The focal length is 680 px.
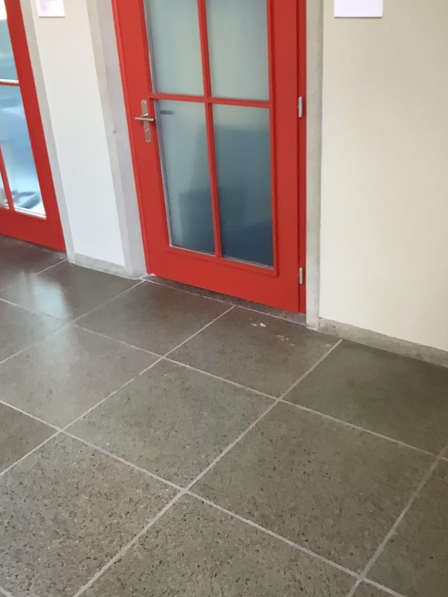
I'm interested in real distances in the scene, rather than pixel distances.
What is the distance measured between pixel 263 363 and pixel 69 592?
146 cm

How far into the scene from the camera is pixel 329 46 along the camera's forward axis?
289 centimetres

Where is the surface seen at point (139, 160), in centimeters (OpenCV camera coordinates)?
(-48, -79, 389)

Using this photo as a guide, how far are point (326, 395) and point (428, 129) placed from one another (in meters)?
1.21

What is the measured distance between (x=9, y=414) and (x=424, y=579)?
188 cm

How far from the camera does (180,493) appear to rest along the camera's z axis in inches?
99.8

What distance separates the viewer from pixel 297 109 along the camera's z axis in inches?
126

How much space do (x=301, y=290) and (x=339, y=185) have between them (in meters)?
0.66

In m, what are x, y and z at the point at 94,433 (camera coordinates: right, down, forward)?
(-0.55, 0.58, 2.89)

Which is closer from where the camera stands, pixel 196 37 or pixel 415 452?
pixel 415 452

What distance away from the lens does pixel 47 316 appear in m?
3.87

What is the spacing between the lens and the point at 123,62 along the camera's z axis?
3.60 meters

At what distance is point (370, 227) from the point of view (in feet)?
10.3

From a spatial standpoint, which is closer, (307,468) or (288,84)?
(307,468)

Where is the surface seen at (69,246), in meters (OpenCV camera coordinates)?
(-1.03, -0.35, 4.53)

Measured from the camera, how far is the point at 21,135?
4.45 m

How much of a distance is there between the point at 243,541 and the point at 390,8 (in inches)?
82.6

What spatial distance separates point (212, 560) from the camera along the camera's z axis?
2.25 m

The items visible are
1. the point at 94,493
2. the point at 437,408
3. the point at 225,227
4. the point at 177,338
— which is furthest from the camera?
the point at 225,227

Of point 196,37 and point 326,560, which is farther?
point 196,37

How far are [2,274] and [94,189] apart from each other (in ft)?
2.88

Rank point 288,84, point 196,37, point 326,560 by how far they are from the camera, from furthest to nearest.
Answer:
point 196,37, point 288,84, point 326,560

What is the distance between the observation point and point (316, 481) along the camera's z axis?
255 centimetres
